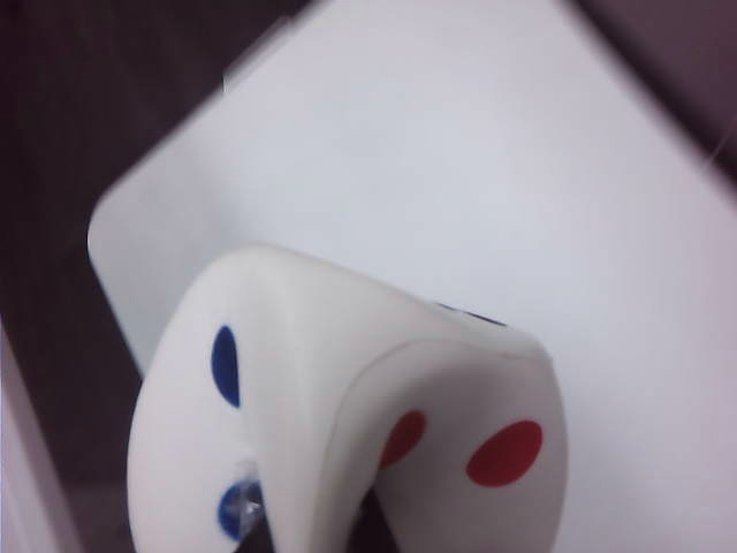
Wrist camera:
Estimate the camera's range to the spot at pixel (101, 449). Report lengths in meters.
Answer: Its depth is about 1.28 meters.
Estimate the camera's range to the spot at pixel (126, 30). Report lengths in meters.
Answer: Its depth is about 1.50 meters.
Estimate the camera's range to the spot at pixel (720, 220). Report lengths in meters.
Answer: Its depth is about 0.35 meters.
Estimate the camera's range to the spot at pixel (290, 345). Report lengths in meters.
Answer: Its depth is about 0.10 meters.
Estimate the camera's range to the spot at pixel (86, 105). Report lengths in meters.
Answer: Its depth is about 1.49 meters.
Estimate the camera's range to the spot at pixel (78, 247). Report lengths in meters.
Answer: Its depth is about 1.41 meters.
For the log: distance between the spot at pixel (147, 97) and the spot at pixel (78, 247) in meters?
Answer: Roughly 0.44 meters in a straight line.
